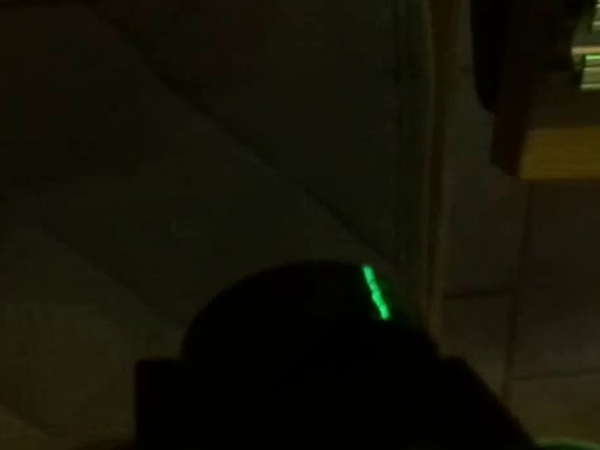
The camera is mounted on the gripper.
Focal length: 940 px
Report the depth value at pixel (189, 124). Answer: I'd estimate 25.4cm.
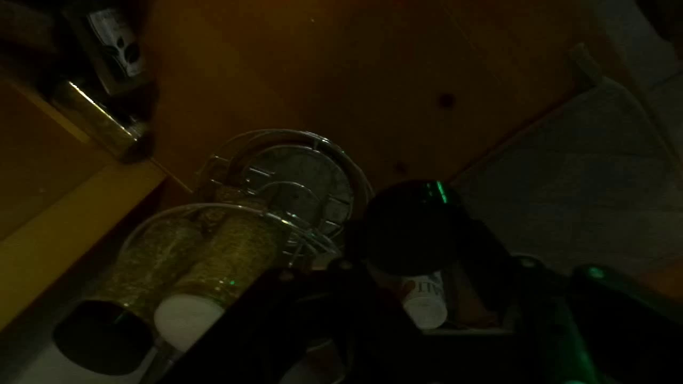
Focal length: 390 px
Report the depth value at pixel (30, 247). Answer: I'd estimate 28.5cm.
